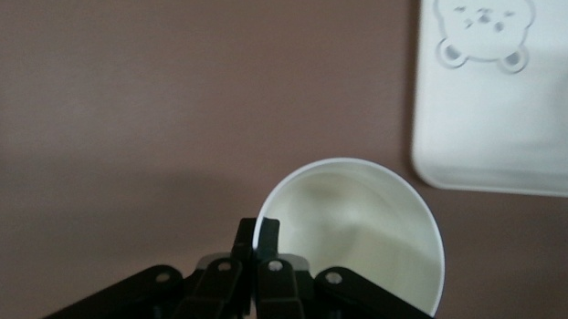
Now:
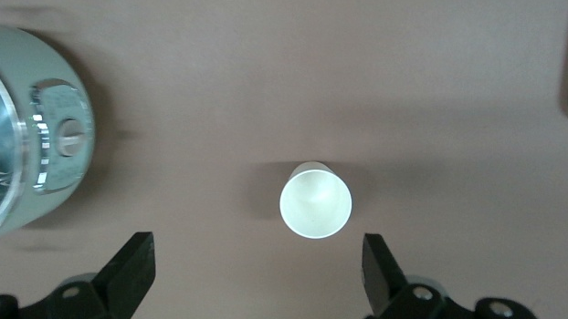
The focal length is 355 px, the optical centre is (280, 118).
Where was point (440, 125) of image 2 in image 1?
[246, 190]
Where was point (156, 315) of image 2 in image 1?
out of view
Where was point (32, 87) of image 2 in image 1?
out of view
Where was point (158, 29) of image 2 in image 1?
out of view
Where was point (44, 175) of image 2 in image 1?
out of view
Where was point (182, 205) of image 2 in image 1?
out of view
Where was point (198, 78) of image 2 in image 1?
out of view
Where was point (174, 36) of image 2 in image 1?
out of view
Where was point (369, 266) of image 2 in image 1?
on the gripper
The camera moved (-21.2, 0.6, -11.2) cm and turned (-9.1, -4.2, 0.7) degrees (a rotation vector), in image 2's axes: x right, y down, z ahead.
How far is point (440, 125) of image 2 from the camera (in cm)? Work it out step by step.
Same point in image 1: (246, 190)
Lens distortion: small
Corrected for the turn = (246, 190) rotated by (9.1, 4.2, -0.7) degrees = (273, 133)
Shift in x = 273 - 440 = -167 px
Pixels from centre = 273 - 280 = -7 px
Depth = (focal length × move right - pixels from centre × move ahead) / shift = (355 × (-21.2) - (-7) × (-11.2)) / (-167) = (-7526 - 78.4) / (-167) = -7604.4 / (-167) = 45.5 cm
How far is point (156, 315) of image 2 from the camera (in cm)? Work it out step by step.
Same point in image 1: out of view, so can't triangulate
Depth ≈ 48.7 cm
